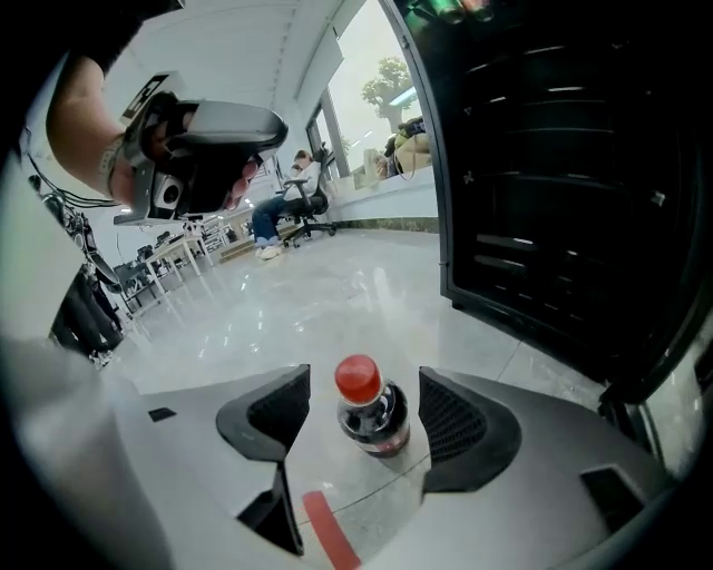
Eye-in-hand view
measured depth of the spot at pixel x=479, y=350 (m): 0.244
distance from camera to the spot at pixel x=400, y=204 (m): 1.144
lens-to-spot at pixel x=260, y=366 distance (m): 0.331
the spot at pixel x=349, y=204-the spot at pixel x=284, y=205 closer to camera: spot at pixel x=284, y=205
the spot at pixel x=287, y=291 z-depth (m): 0.697
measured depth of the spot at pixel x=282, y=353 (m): 0.360
